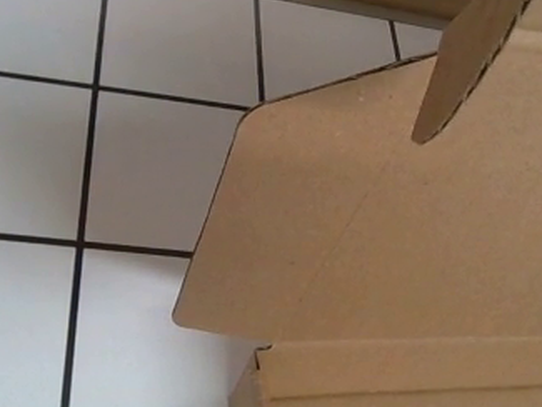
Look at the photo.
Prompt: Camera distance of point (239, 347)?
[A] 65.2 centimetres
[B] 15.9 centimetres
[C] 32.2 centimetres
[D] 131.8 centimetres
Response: C

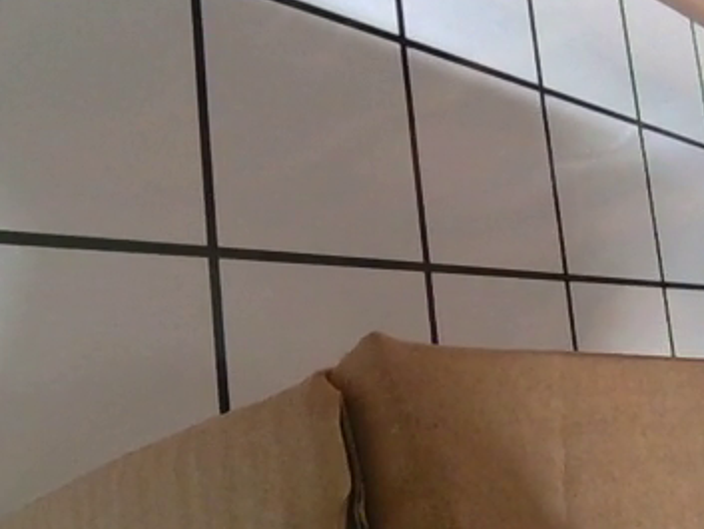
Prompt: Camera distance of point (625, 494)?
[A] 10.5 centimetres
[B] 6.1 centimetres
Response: A

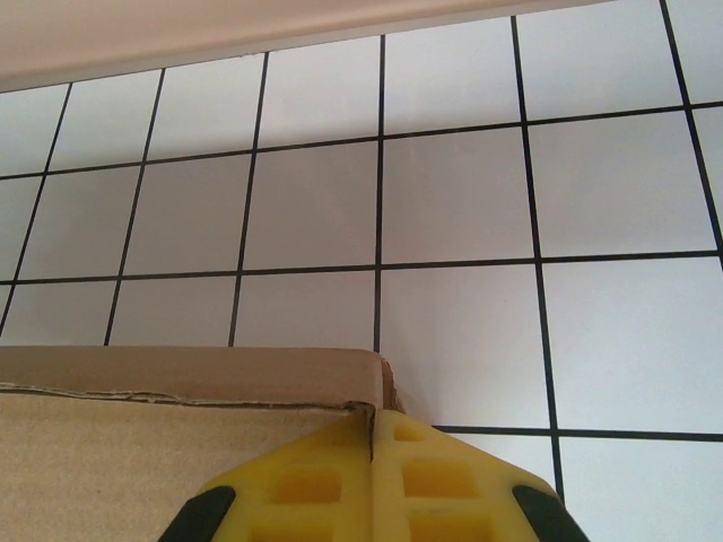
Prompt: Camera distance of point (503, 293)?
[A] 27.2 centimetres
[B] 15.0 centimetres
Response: A

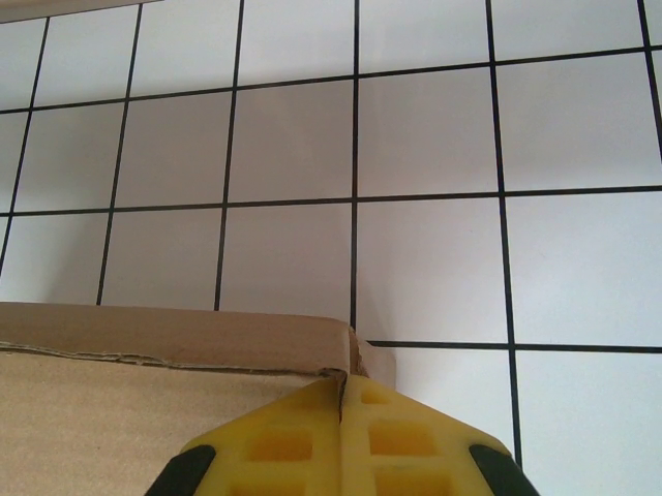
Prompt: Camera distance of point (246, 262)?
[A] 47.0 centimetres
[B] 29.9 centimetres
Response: B

